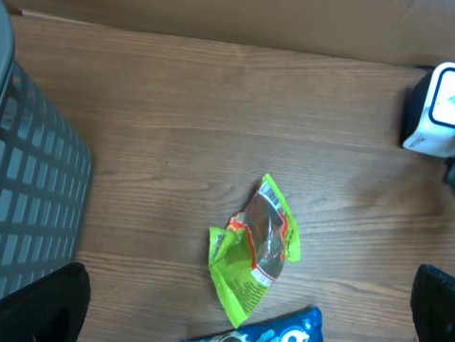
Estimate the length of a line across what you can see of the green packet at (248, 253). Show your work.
Real size ≈ 14.4 cm
Endpoints: (215, 285), (291, 213)
Size in the image = √((291 - 215)² + (285 - 213)²) = 105 px
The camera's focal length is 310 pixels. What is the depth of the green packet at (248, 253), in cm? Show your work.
Distance from the camera = focal length · real size / size in the image = 310 · 14.4 / 105 = 42.5 cm
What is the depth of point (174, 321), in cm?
43.2
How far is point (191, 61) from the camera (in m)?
0.534
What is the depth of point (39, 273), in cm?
33.9
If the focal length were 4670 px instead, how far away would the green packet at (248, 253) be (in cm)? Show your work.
Distance from the camera = focal length · real size / size in the image = 4670 · 14.4 / 105 = 640.5 cm
